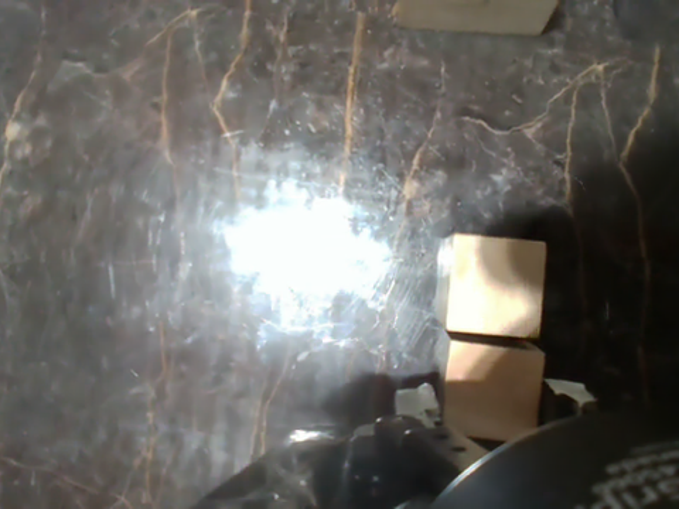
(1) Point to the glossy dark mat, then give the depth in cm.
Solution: [297, 248], 23 centimetres
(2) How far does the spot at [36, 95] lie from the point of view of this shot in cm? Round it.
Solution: 24 centimetres
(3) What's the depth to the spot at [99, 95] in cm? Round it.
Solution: 24 centimetres
